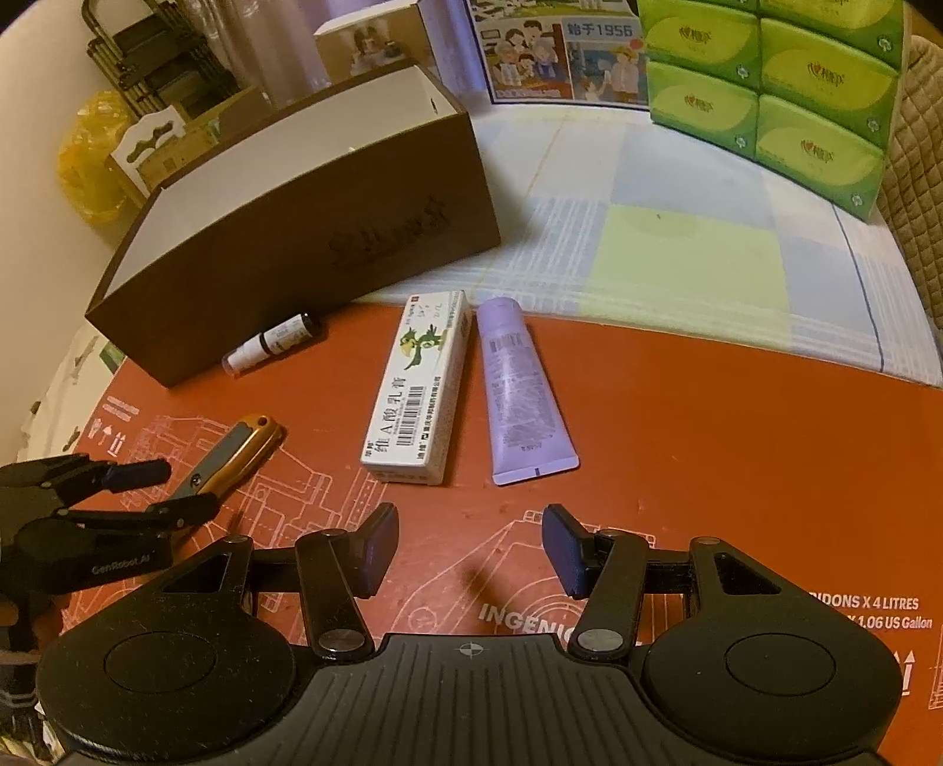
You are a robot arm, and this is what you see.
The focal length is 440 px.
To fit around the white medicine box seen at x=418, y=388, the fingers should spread 45 millimeters.
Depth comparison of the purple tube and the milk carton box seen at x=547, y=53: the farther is the milk carton box.
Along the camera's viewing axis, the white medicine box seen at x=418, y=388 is 247 millimeters out.
